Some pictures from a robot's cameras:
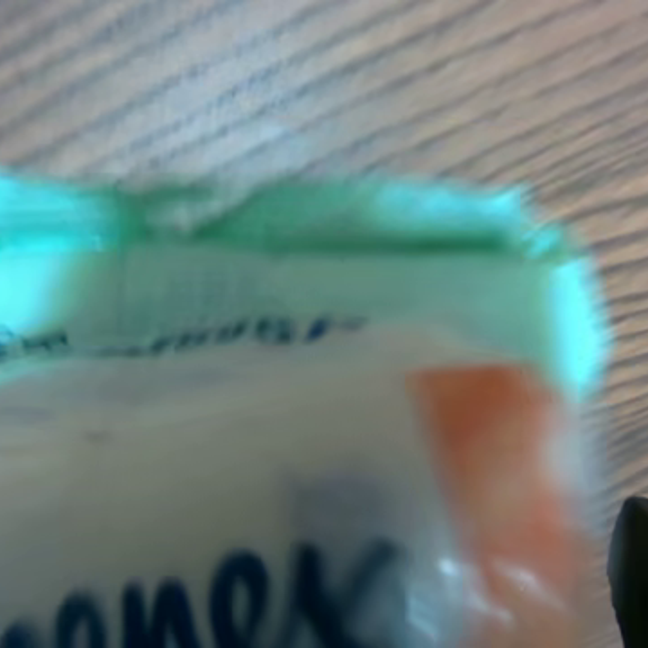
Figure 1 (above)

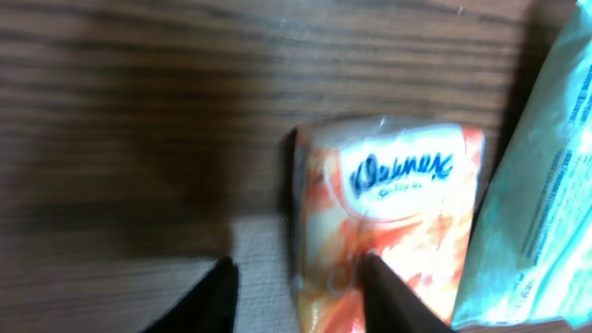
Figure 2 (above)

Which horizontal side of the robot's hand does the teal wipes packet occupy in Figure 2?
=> right
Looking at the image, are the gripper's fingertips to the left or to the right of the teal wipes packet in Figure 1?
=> right
